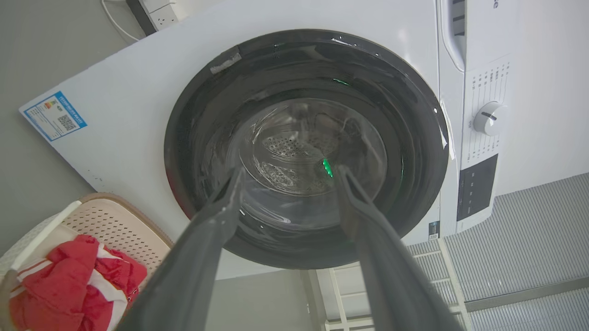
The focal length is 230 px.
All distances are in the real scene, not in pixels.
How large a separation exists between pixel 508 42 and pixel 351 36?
269mm

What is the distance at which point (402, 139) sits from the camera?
379mm

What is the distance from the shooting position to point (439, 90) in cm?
36.8

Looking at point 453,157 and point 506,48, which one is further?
point 453,157

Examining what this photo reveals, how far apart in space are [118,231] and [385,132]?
57.6 centimetres

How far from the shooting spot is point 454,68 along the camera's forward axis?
0.351 m

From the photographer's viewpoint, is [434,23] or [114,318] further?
[114,318]

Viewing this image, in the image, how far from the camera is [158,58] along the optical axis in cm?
33.5

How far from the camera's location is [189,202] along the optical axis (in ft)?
1.455

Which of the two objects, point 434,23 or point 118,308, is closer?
point 434,23

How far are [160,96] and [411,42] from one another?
15.74 inches

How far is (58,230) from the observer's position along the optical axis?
415mm

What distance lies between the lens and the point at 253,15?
11.80 inches

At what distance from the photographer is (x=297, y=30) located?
0.951 feet

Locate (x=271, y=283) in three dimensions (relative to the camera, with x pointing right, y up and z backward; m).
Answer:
(-0.108, -0.634, -1.134)

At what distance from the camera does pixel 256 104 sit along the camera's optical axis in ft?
1.174

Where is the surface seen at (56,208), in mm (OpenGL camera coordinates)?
(-481, -102, -435)

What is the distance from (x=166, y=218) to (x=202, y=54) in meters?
0.397

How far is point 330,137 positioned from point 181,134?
10.42 inches

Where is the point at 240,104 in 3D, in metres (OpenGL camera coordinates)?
(-0.082, 0.085, -0.353)

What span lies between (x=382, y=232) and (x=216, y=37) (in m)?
0.343
